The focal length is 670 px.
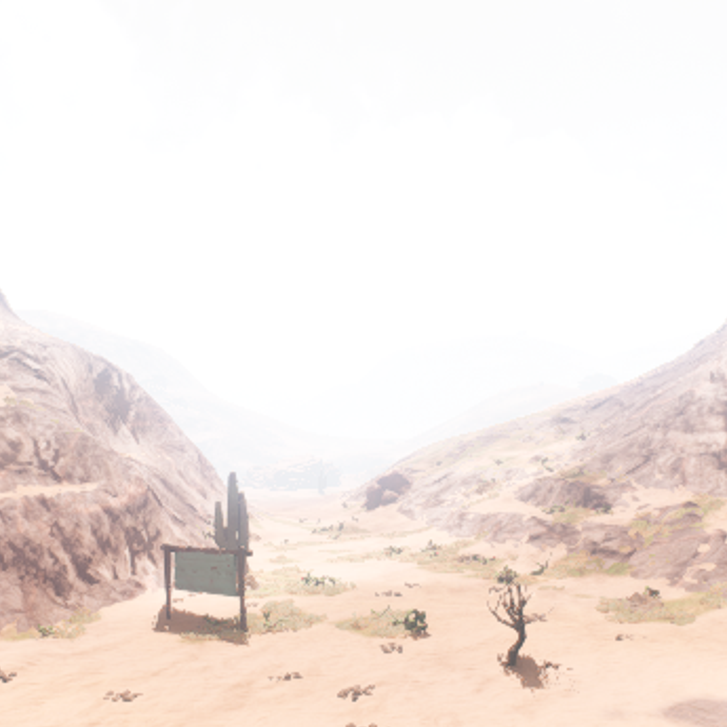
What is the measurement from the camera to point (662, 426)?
33.2 meters

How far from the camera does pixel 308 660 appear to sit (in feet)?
49.2

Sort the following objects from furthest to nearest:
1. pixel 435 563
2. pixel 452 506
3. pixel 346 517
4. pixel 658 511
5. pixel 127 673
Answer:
1. pixel 346 517
2. pixel 452 506
3. pixel 435 563
4. pixel 658 511
5. pixel 127 673

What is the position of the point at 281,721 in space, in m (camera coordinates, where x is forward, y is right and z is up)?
(11.52, -1.50, -6.46)

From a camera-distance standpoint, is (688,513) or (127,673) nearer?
(127,673)

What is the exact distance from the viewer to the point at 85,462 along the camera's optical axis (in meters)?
25.2

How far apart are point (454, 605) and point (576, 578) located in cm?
573

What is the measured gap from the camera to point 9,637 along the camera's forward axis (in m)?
16.6

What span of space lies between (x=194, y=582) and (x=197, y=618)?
50.1 inches

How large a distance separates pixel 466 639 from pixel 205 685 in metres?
6.65

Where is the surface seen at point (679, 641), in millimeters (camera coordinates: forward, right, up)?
(15598, 7236, -6503)

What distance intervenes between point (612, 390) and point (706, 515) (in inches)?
1329

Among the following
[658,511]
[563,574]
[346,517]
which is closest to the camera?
[563,574]

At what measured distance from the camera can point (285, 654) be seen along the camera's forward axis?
15.5 m

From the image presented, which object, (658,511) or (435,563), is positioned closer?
(658,511)

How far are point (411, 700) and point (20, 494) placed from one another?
15.2 m

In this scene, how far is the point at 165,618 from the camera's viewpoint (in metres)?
19.2

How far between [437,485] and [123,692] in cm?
3531

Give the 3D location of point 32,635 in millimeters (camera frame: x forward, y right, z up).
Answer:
(16813, -8811, -7272)

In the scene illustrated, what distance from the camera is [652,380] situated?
49.7 m

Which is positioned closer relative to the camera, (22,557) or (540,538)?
(22,557)

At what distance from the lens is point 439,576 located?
25176mm

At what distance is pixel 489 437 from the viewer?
5620cm
